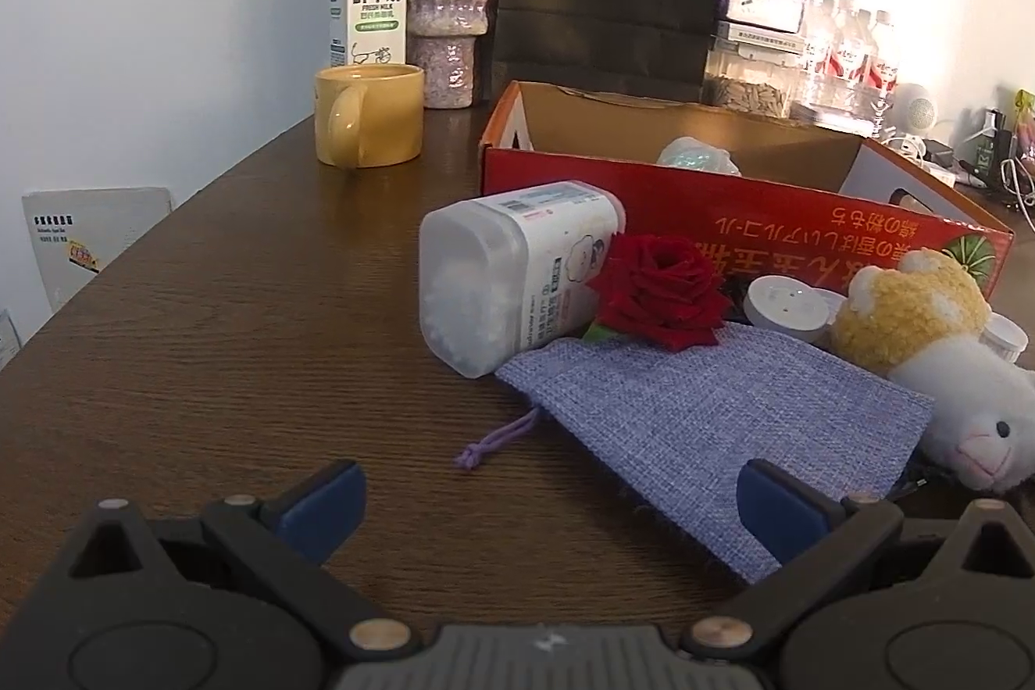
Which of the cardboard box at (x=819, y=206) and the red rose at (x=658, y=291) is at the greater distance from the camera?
The cardboard box

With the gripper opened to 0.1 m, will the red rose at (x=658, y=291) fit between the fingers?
Yes

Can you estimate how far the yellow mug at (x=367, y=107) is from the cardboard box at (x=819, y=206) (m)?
0.332 m

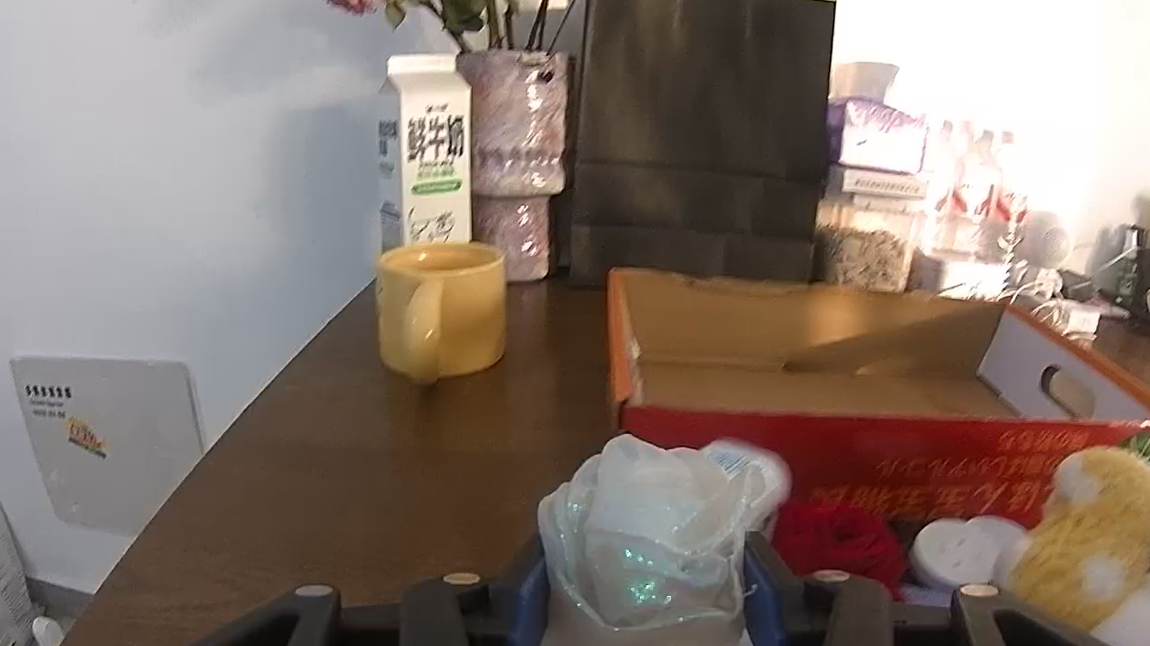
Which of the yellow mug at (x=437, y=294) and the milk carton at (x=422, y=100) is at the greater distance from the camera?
The milk carton

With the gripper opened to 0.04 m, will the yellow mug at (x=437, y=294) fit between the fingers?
No

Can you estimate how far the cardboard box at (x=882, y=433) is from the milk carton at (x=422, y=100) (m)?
0.491 m

